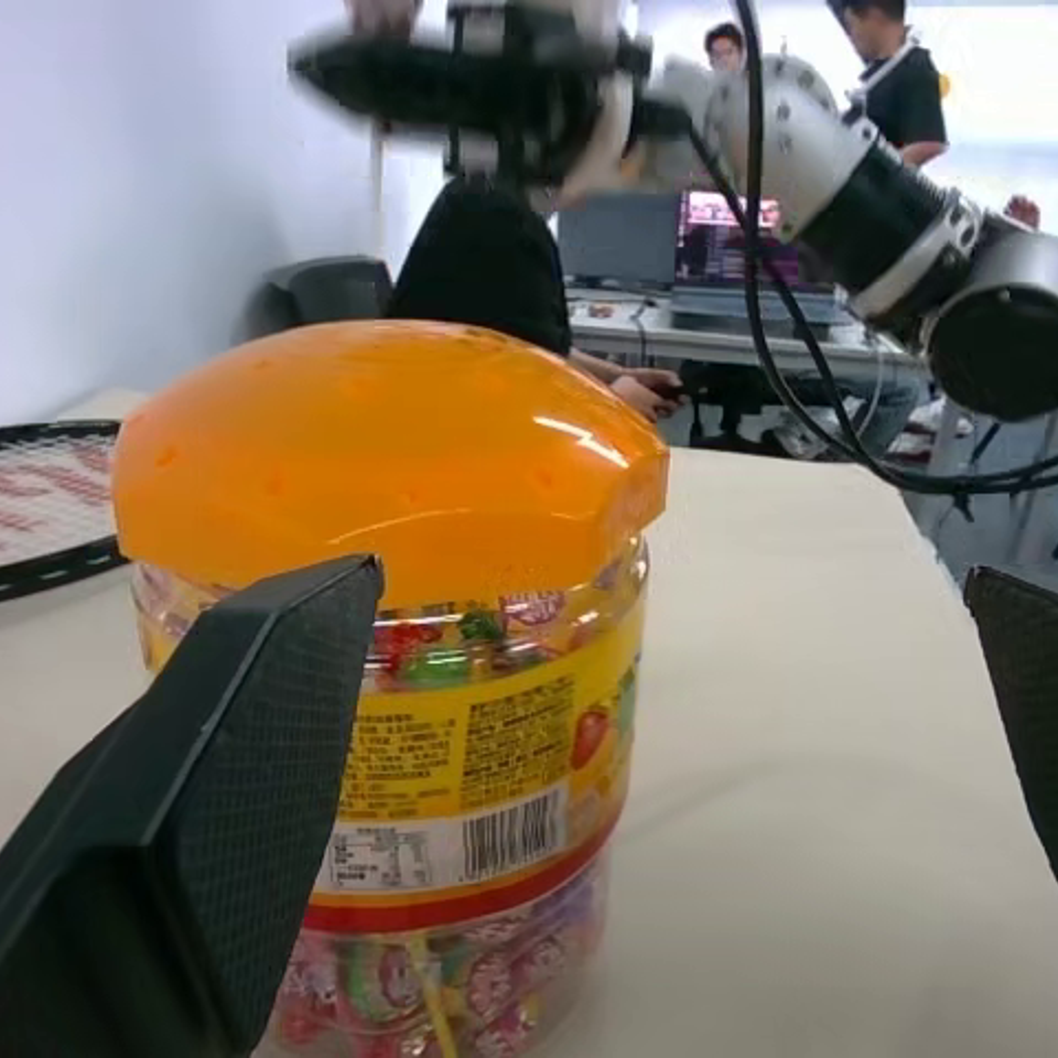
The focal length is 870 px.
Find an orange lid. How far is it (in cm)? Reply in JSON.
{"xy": [393, 474], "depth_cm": 17.1}
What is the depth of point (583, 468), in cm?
18.5
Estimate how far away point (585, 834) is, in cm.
22.3
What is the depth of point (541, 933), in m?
0.230
